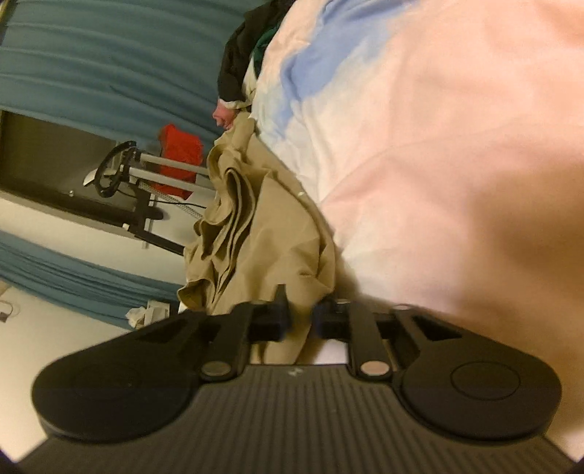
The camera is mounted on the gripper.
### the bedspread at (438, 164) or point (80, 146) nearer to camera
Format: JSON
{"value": "bedspread at (438, 164)"}

